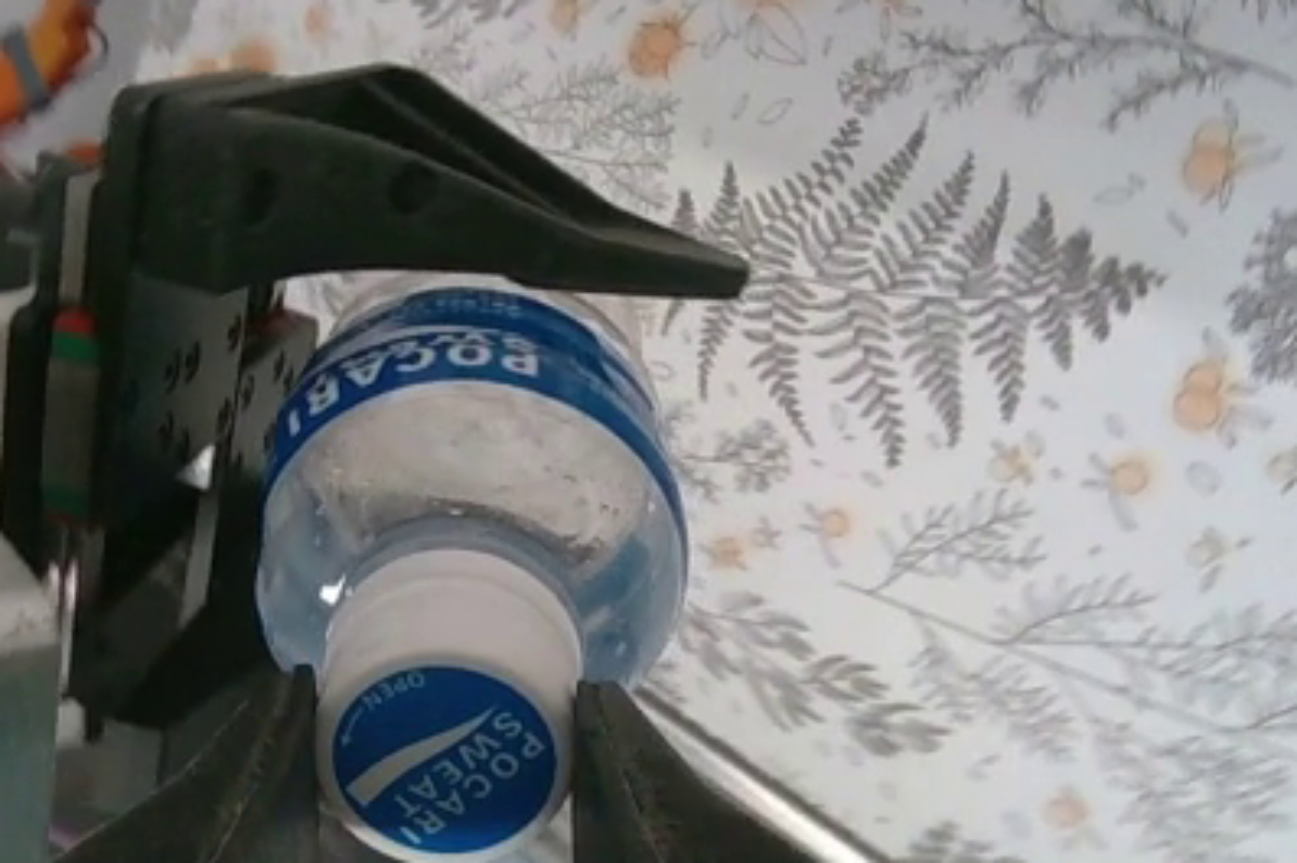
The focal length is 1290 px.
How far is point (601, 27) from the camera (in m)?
0.452
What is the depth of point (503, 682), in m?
0.132
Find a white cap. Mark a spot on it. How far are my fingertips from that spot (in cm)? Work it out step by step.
Where the fingertips would meet: at (450, 700), depth ~ 14.9 cm
White cap: at (454, 652), depth ~ 13.3 cm
Ahead = object depth - fingertip depth = 13.3 - 14.9 = -1.6 cm
Right of the fingertips ~ 0.1 cm
Down from the fingertips ~ -0.7 cm
Straight-line distance = sqrt(ahead**2 + right**2 + down**2) = sqrt((-1.6)**2 + 0.1**2 + (-0.7)**2) = 1.7 cm
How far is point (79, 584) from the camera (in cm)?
19.1
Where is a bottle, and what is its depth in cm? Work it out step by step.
Position in the image: (470, 490)
Opposite edges: (263, 553), (682, 593)
Apparent size = sqrt((682 - 263)**2 + (593 - 553)**2) = 421 px
Actual size ~ 5.8 cm
Distance = focal length * actual size / apparent size = 1290 * 5.8 / 421 = 17.8 cm
